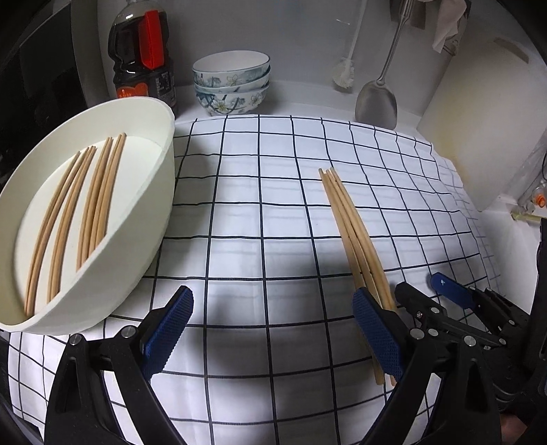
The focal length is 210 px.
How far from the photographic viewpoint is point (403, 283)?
0.483 feet

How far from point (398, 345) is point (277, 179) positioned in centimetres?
20.3

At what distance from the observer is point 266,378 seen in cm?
12.3

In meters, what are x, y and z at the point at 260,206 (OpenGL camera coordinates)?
(-0.013, 0.016, -0.211)

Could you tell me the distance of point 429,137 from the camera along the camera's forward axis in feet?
1.274

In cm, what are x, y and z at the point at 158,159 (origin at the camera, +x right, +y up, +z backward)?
(-7.5, 4.2, -12.0)

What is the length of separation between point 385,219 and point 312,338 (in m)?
0.157

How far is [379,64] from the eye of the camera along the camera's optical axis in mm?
299

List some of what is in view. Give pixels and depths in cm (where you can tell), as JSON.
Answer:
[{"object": "white cutting board", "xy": [488, 126]}, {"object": "metal spatula", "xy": [377, 98], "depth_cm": 29.0}, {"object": "white oval container", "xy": [134, 248], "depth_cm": 11.4}, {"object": "soy sauce bottle", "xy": [143, 57]}, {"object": "checked cloth", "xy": [266, 213], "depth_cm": 20.7}, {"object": "white brush", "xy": [344, 72], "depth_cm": 31.5}]

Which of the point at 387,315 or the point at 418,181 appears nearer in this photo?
the point at 387,315

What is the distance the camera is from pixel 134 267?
123 millimetres

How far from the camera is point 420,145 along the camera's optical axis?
309 mm

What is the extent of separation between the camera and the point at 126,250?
10.4 centimetres

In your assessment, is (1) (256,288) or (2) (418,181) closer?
(1) (256,288)

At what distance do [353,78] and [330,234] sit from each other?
333 mm

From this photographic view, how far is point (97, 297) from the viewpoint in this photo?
0.093 m

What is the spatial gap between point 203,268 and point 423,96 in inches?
22.60

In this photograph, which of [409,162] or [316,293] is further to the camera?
[409,162]
